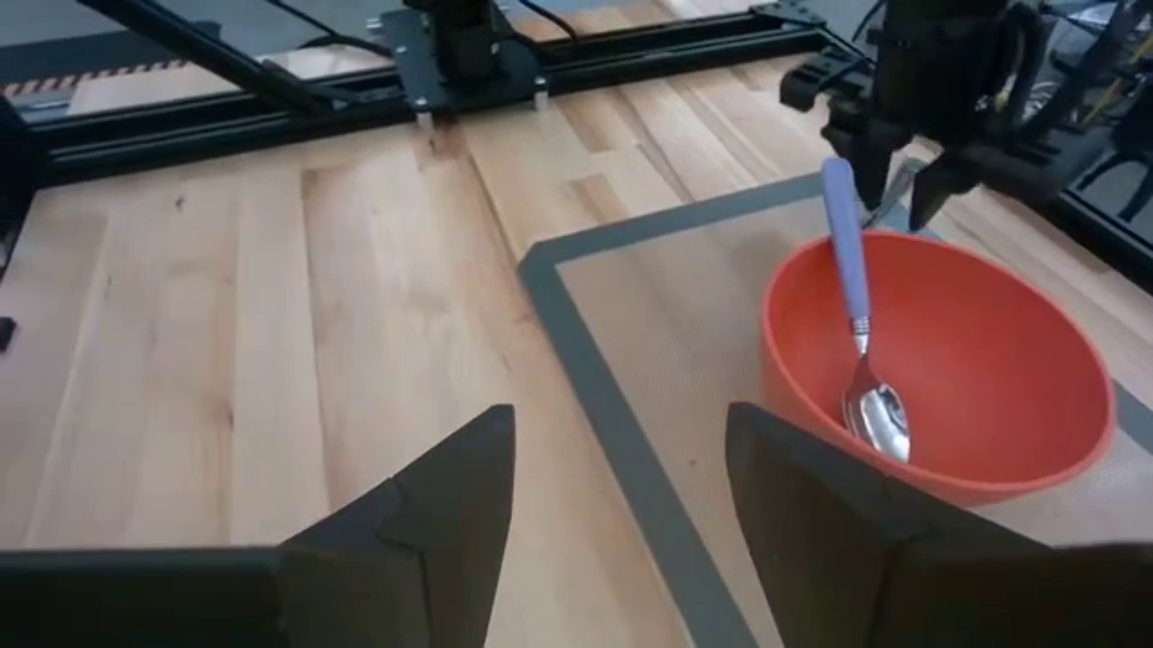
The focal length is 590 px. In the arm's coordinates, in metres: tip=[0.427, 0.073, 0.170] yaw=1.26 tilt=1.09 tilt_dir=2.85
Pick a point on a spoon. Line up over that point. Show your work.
Spoon: at (858, 323)
Spot straight below the gripper: below the image
Offset right in the image: about 0.132 m
Offset up in the image: about 0.142 m
Image right, in the arm's axes = (cos(yaw), sin(yaw)) = (cos(1.26), sin(1.26)) = (0.306, 0.952)
Image up, in the arm's axes = (-sin(yaw), cos(yaw)) = (-0.952, 0.306)
Move = offset right * image right + offset up * image up = 0.132 * (0.306, 0.952) + 0.142 * (-0.952, 0.306) = (-0.095, 0.169) m
New position = tip + move = (0.427, 0.073) + (-0.095, 0.169) = (0.332, 0.242) m
Length of the move = sqrt((-0.095)^2 + 0.169^2) = 0.194 m
Lined up before moving (within 0.02 m)? 0.194 >= 0.02, so no
